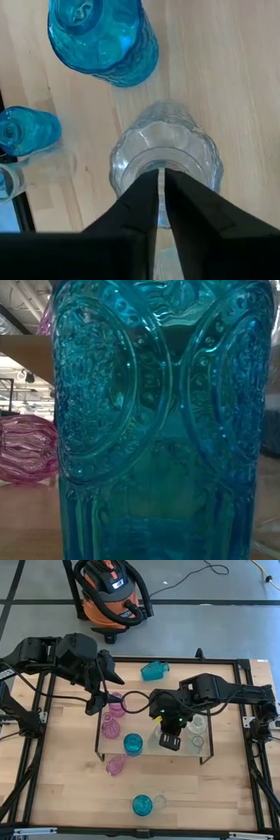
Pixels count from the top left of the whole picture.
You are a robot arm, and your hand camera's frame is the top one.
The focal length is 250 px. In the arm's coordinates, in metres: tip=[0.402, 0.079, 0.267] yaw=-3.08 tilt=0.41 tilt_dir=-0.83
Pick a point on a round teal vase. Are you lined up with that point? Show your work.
Round teal vase: pixel (104, 38)
Spot straight below the gripper: (157, 181)
Offset right in the picture ≈ -0.037 m
Offset up in the picture ≈ 0.073 m
Picture right, in the arm's axes = (cos(yaw), sin(yaw)) = (cos(-3.08), sin(-3.08)) = (-0.998, -0.062)
Picture up, in the arm's axes = (-sin(yaw), cos(yaw)) = (0.062, -0.998)
Move = offset right × picture right + offset up × picture up = -0.037 × (-0.998, -0.062) + 0.073 × (0.062, -0.998) = (0.041, -0.071) m
Goal = tip + move = (0.402, 0.079) + (0.041, -0.071) = (0.443, 0.008) m
Distance to move = √(0.041² + (-0.071)²) = 0.082 m
Lined up (within 0.02 m)? 0.082 ≥ 0.02, so no
